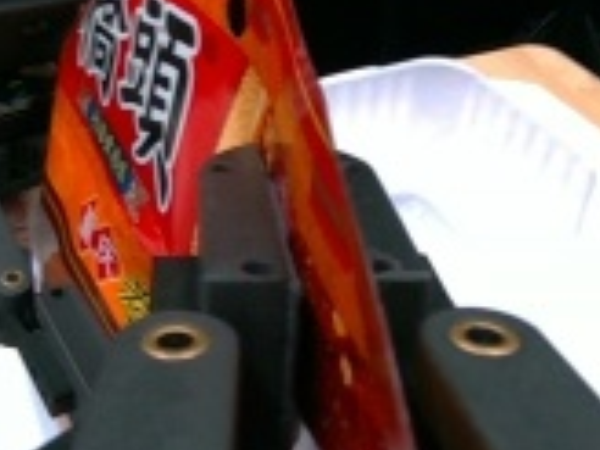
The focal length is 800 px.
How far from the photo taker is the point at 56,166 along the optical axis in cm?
17.0

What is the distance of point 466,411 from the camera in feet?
0.210

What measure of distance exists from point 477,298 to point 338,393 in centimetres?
38.0

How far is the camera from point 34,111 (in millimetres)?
203

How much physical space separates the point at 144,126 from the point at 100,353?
5.2 cm

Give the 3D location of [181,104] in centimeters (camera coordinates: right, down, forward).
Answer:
(-1.9, -1.9, 12.1)

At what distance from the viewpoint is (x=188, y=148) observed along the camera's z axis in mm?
120

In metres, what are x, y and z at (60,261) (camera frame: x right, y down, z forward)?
(-0.053, 0.008, 0.171)

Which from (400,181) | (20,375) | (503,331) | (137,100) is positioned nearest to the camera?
(503,331)

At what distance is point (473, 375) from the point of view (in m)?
0.069

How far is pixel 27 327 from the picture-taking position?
171 millimetres

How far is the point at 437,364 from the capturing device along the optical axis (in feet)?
0.232

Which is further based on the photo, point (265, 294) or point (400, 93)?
point (400, 93)

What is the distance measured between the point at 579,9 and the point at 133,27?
153.6 centimetres

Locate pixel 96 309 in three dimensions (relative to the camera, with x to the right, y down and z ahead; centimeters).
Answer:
(-4.2, 1.7, 16.2)

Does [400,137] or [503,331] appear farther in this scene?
[400,137]

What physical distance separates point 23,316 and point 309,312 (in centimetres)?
10.6

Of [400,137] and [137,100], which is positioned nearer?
[137,100]

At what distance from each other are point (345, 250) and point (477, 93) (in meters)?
0.392

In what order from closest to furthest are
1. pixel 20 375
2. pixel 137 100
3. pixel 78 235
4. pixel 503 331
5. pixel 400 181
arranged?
pixel 503 331 < pixel 137 100 < pixel 78 235 < pixel 20 375 < pixel 400 181

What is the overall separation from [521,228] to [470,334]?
38.5 cm

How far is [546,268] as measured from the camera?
470 millimetres

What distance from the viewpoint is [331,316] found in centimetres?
8.1
